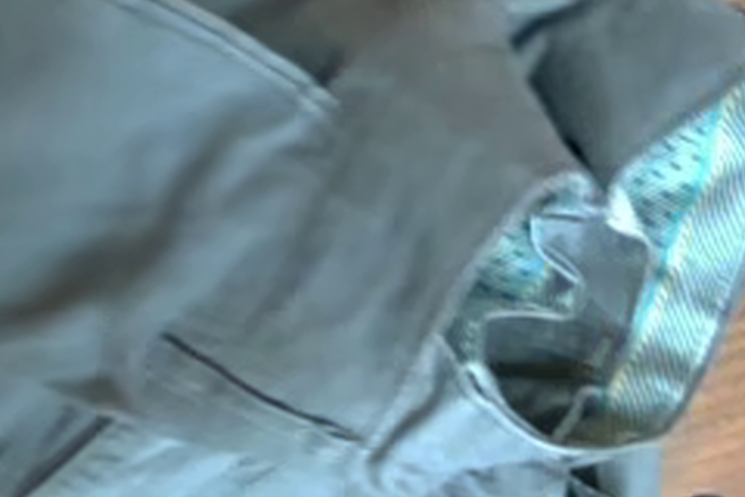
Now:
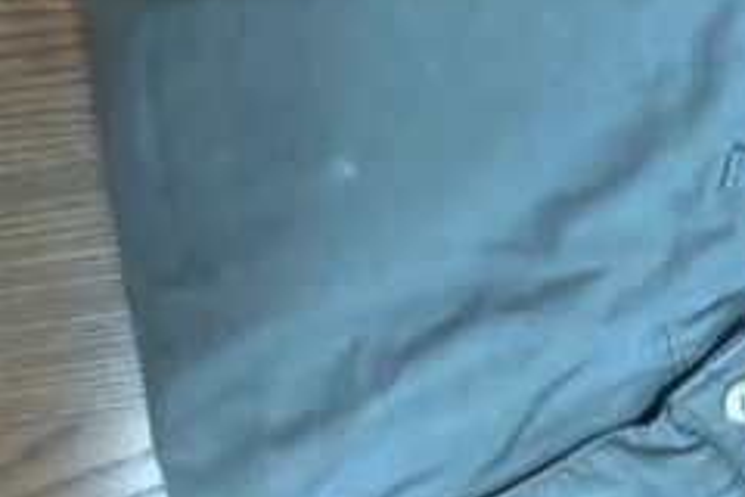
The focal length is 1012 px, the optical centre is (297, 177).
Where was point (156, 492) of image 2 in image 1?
hidden
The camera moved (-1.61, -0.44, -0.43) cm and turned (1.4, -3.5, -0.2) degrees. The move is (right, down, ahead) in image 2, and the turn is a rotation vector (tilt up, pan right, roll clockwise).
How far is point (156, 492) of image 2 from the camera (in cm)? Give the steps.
In image 1: hidden, so can't triangulate
Depth ≈ 36.0 cm
